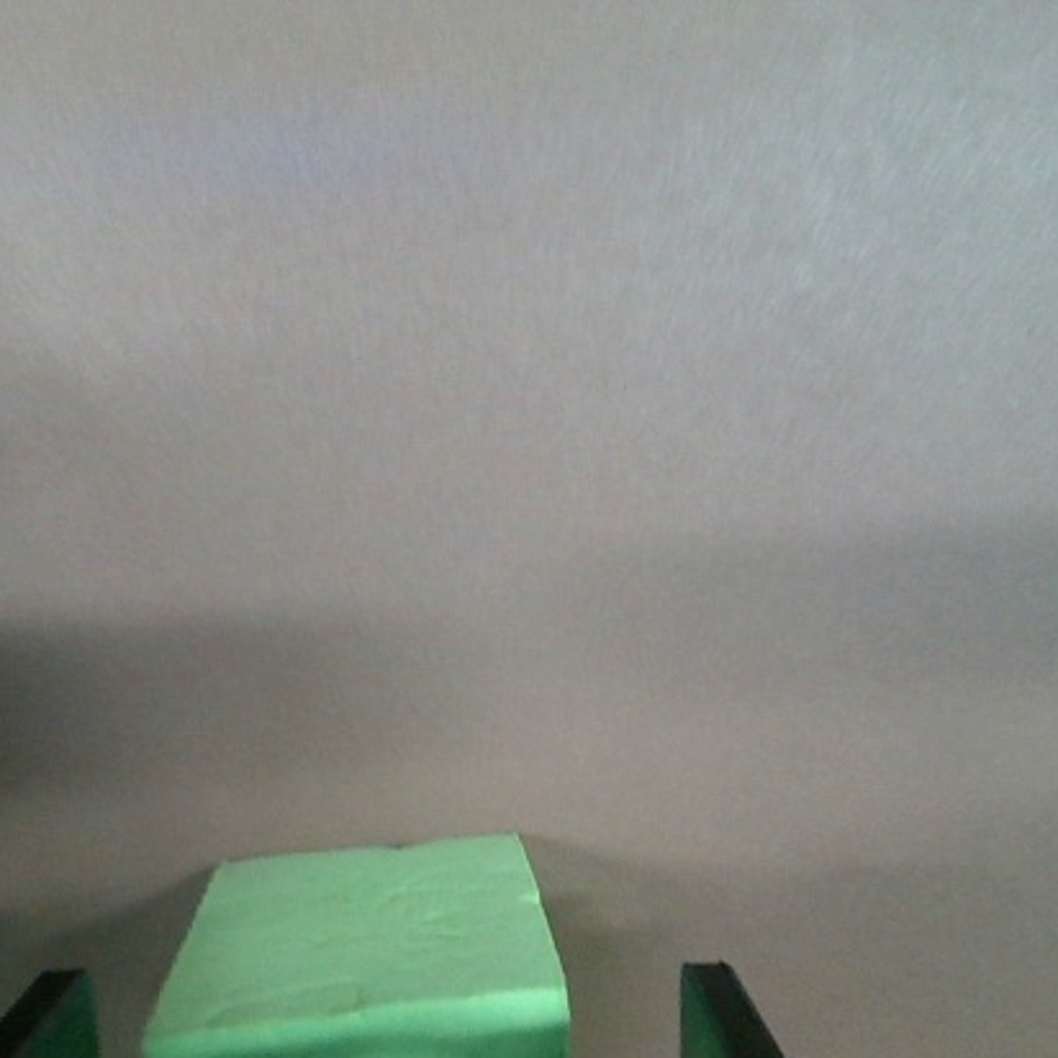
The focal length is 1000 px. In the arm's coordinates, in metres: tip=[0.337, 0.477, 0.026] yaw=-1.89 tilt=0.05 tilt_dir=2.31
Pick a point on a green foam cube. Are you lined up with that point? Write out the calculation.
Green foam cube: pixel (365, 1056)
Going straight down, the gripper lands at: (392, 982)
Offset right in the image ≈ 0.000 m
Offset up in the image ≈ 0.007 m (measured in the arm's xy plane; from this camera angle, the point appears below the landing spot)
Image right, in the arm's axes = (cos(yaw), sin(yaw)) = (cos(-1.89), sin(-1.89)) = (-0.314, -0.949)
Image up, in the arm's axes = (-sin(yaw), cos(yaw)) = (0.949, -0.314)
Move = offset right * image right + offset up * image up = 0.000 * (-0.314, -0.949) + 0.007 * (0.949, -0.314) = (0.007, -0.002) m
Target = tip + move = (0.337, 0.477) + (0.007, -0.002) = (0.344, 0.475) m
Distance to move = sqrt(0.007^2 + (-0.002)^2) = 0.007 m
Lined up (within 0.02 m)? 0.007 < 0.02, so yes
